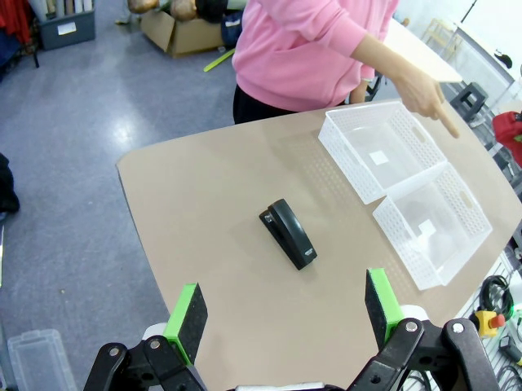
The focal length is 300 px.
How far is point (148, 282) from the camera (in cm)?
123.3
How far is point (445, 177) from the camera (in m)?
0.665
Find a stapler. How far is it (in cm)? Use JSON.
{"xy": [288, 235], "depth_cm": 46.7}
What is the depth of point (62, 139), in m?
1.490
